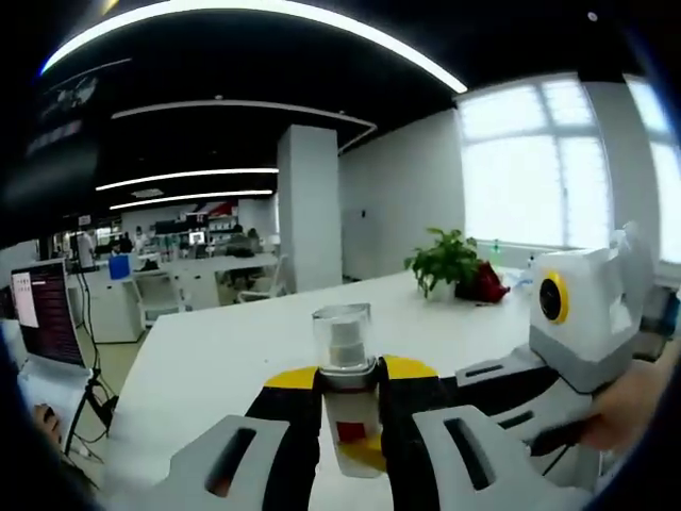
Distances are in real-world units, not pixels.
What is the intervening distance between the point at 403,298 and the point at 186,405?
1029 millimetres

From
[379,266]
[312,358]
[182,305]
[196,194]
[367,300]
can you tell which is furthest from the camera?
[196,194]

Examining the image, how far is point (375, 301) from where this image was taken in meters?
1.088

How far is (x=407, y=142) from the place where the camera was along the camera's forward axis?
2.800 metres

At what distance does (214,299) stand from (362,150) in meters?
3.185

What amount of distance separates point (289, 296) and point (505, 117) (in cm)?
268.9

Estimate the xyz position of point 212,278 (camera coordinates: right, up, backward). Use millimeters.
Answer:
(-1402, -243, -2081)

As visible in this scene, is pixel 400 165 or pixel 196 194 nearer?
pixel 400 165

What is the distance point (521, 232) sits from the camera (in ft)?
5.831

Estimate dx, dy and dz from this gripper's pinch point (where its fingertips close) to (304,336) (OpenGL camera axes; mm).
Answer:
(-141, -239, -635)

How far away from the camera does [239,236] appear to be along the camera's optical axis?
3638 mm

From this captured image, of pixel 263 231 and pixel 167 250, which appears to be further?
pixel 263 231

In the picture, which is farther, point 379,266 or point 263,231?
point 263,231

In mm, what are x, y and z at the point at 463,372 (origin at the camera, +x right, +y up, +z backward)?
(80, -79, -123)

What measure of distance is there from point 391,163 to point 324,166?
98.2cm

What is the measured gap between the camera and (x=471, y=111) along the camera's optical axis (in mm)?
1942

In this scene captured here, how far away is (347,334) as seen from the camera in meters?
0.104

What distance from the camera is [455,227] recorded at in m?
2.406

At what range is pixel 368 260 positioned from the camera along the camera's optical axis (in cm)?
369.0

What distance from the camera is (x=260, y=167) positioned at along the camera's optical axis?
15.450 feet

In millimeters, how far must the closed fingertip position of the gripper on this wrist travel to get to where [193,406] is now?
524

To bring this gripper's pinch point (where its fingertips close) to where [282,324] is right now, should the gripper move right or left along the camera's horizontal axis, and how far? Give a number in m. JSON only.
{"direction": "left", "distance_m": 0.253}

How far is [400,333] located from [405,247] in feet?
7.940

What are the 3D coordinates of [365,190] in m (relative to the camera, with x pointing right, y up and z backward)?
(0.332, 1.072, -3.602)

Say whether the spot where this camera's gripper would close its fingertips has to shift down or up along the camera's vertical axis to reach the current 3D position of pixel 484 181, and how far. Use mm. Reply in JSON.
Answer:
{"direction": "up", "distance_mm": 860}

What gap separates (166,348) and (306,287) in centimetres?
252.1

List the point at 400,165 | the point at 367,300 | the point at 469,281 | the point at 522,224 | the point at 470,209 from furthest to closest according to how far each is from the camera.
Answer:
1. the point at 400,165
2. the point at 470,209
3. the point at 522,224
4. the point at 367,300
5. the point at 469,281
